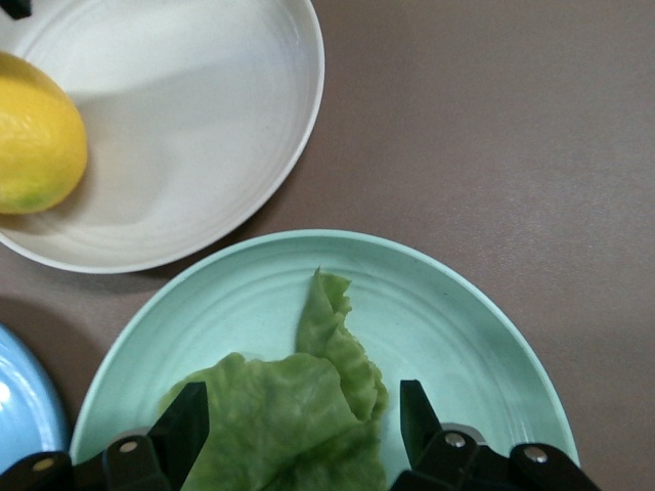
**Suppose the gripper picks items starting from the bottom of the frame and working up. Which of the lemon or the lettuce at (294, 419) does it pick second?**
The lemon.

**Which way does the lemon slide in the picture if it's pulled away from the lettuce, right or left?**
Left.

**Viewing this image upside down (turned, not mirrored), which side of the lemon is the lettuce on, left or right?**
Left.

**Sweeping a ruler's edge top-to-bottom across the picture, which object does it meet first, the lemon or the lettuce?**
The lemon.

